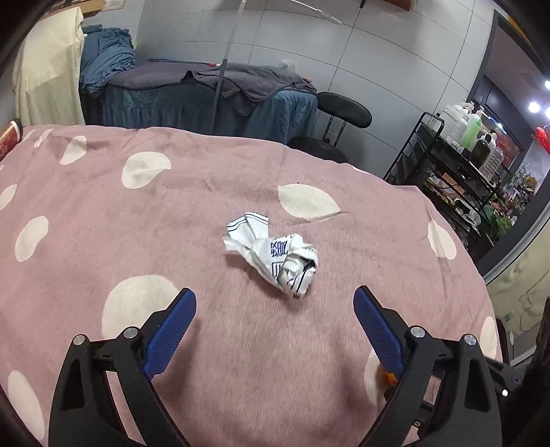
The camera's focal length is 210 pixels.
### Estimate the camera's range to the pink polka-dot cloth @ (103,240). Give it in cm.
about 14.7 centimetres

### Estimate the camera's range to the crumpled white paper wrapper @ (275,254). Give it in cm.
about 14.1 centimetres

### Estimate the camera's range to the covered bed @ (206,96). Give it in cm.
about 60.4 centimetres

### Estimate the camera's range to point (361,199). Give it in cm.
about 24.4 centimetres

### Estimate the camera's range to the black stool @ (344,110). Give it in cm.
about 94.1 centimetres

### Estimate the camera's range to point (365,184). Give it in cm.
about 27.4 centimetres

